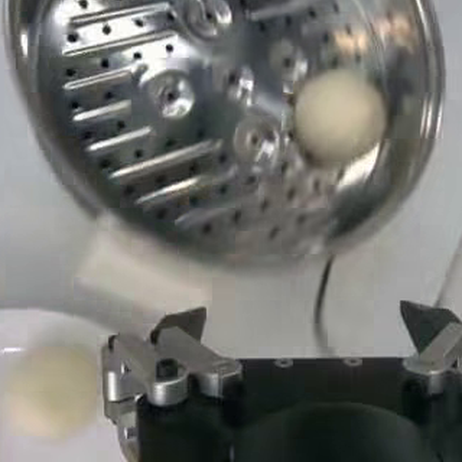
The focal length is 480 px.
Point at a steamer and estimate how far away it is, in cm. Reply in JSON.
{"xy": [225, 77], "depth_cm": 37.4}
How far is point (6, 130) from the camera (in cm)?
45.0
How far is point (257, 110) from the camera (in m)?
0.378
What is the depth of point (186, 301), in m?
0.297
